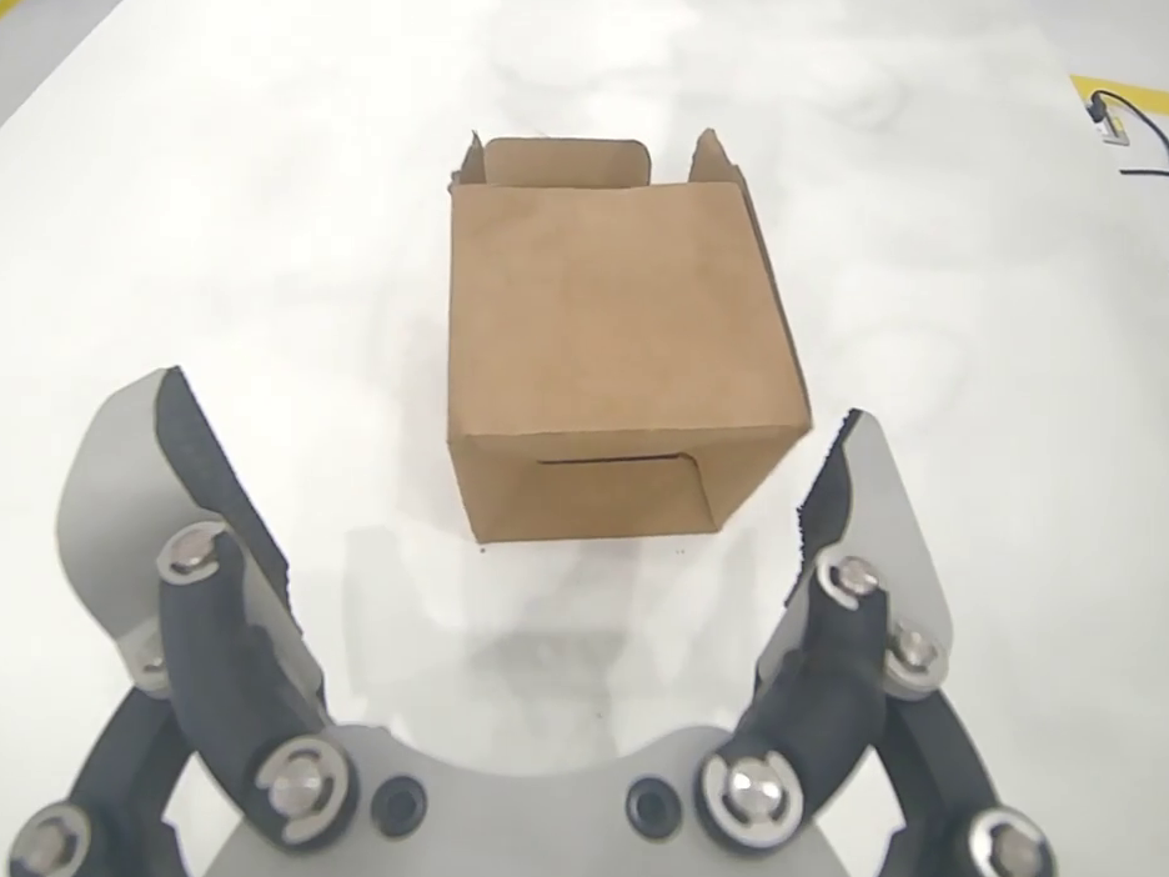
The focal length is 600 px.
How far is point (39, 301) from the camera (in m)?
0.245
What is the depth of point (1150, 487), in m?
0.206
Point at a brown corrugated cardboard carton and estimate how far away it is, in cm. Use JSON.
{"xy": [623, 364], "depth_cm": 13.7}
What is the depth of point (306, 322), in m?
0.240
